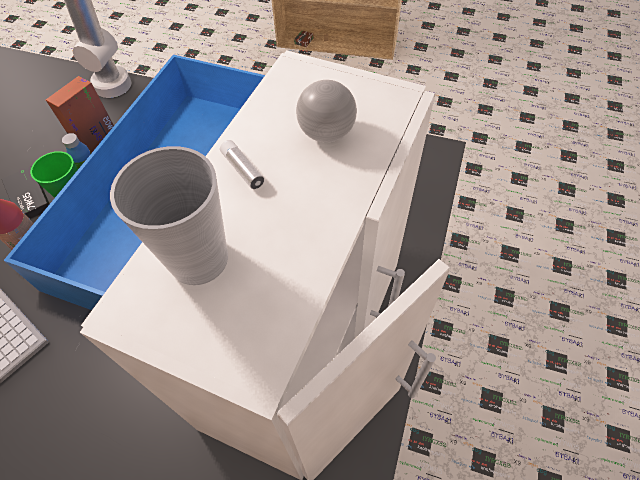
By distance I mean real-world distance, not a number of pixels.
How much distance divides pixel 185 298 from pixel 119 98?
0.980 meters

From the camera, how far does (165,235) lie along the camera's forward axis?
14.08 inches

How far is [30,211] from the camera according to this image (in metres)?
1.021

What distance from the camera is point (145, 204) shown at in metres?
0.412

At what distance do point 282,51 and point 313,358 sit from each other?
7.749 feet

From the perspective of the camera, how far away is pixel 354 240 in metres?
0.475

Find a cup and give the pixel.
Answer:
[170, 199]

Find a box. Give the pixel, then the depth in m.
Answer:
[26,193], 1.045 m

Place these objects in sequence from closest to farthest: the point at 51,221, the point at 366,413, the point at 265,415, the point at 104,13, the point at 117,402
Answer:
the point at 265,415 < the point at 366,413 < the point at 117,402 < the point at 51,221 < the point at 104,13

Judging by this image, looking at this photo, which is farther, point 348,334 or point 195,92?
point 195,92

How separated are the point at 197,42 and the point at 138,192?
8.560 feet

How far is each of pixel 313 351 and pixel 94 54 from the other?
0.927m

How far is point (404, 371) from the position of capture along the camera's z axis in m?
0.705

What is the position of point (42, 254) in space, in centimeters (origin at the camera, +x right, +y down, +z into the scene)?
(-53.0, 2.8, 91.1)

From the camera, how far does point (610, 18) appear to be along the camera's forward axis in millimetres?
2736

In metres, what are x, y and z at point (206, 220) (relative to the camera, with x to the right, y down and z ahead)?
(-0.088, -0.015, 0.372)

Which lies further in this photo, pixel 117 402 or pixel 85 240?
pixel 85 240

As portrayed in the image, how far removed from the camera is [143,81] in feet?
4.163

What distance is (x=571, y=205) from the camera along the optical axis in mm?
2038
